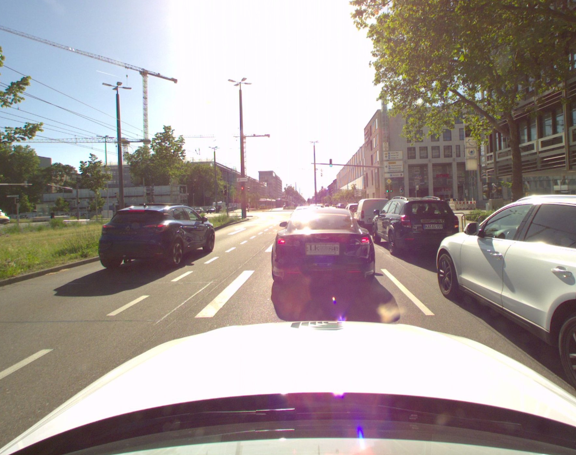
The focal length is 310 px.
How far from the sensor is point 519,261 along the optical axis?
308 cm

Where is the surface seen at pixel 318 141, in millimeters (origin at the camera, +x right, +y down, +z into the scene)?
(6723, -18529, 66361)

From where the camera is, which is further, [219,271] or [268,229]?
[268,229]

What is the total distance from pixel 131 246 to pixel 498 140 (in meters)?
31.8

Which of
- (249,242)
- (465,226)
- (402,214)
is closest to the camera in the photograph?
(465,226)

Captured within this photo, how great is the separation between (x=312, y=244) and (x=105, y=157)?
61197 millimetres

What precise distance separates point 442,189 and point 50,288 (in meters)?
74.9

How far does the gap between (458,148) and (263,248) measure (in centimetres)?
6568

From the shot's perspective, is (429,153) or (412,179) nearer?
(429,153)

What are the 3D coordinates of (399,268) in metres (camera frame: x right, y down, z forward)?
(2.59, 0.93, 7.18)

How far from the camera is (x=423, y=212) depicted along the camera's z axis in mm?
8255

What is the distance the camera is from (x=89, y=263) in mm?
7514

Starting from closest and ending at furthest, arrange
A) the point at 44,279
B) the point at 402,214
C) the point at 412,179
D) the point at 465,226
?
1. the point at 465,226
2. the point at 44,279
3. the point at 402,214
4. the point at 412,179

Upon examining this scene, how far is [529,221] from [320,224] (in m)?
5.53

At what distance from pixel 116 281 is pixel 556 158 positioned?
2605 centimetres

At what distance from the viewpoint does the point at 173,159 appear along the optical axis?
18243 millimetres

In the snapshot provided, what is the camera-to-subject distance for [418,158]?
209 feet

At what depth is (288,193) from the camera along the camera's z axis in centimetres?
7419

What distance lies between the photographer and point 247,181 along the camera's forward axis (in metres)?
32.9

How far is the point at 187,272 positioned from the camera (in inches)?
296

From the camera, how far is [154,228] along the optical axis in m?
7.42

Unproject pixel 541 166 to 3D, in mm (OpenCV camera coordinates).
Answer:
(17366, -4070, 19855)
